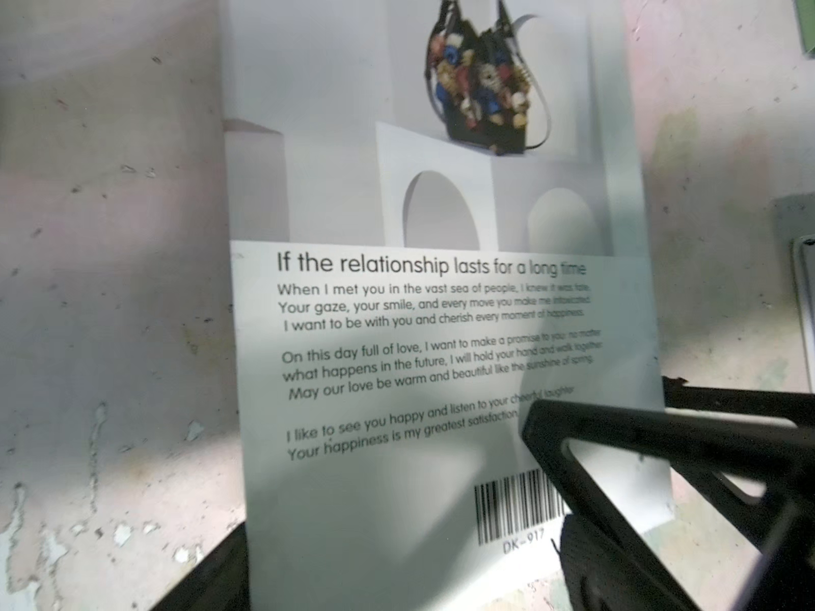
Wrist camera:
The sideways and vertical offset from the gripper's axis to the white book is 10 mm right and 64 mm up.
